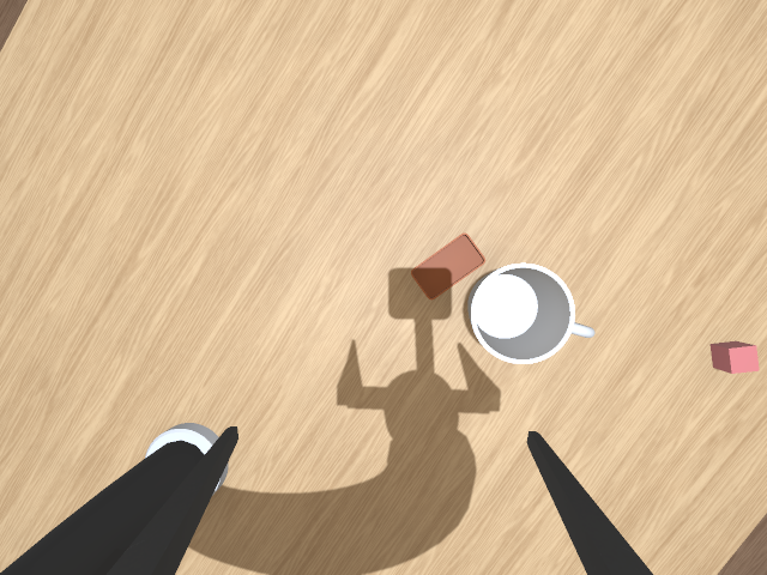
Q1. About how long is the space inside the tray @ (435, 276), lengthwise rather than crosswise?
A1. 6.8 cm

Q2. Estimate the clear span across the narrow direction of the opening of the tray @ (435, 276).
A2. 3.5 cm

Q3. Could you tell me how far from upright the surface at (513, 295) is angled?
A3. 90 deg

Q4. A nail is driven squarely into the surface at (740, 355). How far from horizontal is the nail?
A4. 90 deg

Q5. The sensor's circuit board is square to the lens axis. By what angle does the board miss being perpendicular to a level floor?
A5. 84 deg

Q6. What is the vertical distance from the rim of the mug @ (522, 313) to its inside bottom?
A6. 7.2 cm

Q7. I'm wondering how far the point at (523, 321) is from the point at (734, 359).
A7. 19.3 cm

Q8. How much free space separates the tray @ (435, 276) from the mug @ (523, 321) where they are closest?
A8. 1.0 cm

